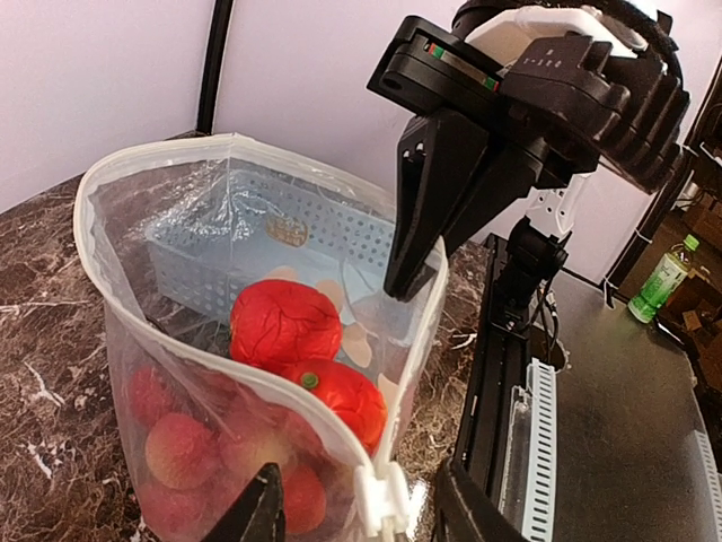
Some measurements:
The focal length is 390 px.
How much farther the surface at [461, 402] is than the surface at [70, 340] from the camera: 8.3 cm.
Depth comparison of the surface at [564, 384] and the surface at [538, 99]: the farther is the surface at [564, 384].
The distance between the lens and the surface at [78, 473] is 23.1 cm.
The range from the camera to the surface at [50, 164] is 50.7 cm.
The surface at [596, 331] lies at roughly 59.0 cm from the camera.
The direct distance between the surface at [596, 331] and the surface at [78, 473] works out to 75.2 cm.
